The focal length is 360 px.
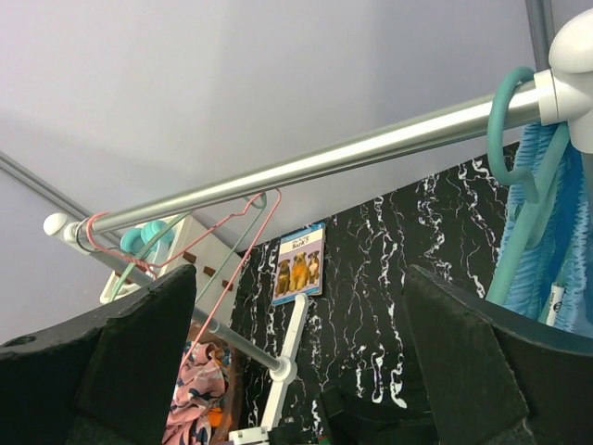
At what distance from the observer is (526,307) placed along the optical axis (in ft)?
0.88

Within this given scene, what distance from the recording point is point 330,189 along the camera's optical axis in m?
0.98

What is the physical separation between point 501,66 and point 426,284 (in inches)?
30.37

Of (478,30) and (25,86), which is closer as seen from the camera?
(478,30)

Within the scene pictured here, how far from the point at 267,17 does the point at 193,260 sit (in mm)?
612

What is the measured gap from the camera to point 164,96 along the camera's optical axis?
78.7 cm

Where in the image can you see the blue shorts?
(556,250)

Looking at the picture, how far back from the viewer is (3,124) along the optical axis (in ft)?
2.80

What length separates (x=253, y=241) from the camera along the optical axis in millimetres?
1155

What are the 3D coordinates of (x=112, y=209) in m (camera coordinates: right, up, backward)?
(-0.550, 0.051, -1.057)

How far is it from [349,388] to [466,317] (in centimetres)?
68.9

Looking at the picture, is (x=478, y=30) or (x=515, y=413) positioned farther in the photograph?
(x=478, y=30)

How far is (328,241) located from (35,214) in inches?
31.19

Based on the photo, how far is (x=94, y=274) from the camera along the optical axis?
1050 millimetres

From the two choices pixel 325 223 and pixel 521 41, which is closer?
pixel 521 41

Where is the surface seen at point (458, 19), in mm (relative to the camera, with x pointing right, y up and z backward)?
(287, 377, -652)

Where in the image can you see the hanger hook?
(496, 139)

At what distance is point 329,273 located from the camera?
926 mm

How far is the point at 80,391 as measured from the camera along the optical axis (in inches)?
2.86
